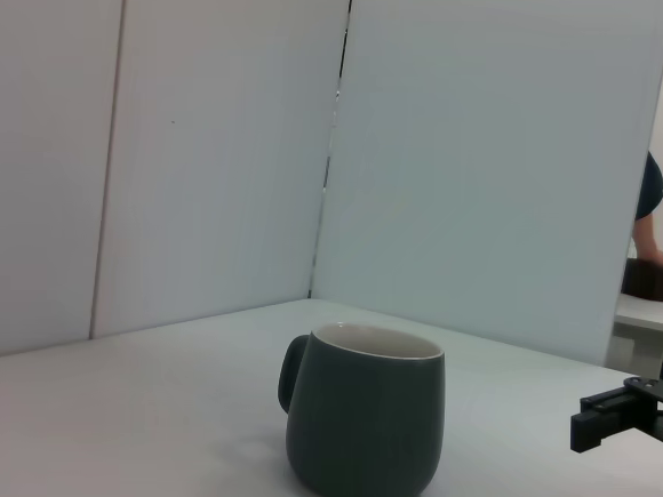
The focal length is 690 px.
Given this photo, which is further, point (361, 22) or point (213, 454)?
point (361, 22)

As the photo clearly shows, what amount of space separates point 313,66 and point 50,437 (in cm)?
61.5

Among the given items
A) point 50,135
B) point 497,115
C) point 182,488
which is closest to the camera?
point 182,488

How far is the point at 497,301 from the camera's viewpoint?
920 mm

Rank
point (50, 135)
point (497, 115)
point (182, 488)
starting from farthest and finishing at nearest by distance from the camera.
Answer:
point (497, 115) → point (50, 135) → point (182, 488)

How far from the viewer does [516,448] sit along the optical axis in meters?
0.521

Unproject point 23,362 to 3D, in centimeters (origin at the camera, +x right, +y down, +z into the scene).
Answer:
(-24.6, 9.2, 56.1)

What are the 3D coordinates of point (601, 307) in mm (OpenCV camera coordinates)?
(335, 74, 868)

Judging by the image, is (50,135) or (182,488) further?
(50,135)

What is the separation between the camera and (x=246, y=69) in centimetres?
78.1

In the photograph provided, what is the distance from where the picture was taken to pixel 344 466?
38.9 cm

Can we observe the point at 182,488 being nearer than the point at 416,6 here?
Yes

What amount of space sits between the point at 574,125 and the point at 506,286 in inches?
8.59

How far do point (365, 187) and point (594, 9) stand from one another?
1.189 feet

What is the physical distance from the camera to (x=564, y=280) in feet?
2.897

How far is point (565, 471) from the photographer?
1.603ft

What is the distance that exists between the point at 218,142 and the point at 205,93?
0.058m

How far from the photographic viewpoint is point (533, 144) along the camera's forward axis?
34.86 inches

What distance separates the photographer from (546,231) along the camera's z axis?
2.910 ft

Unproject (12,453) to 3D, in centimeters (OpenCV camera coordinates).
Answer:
(-18.4, 11.8, 40.2)

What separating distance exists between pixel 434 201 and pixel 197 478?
2.027 feet

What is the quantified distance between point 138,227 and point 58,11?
20.8cm

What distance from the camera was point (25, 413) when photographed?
0.463 meters
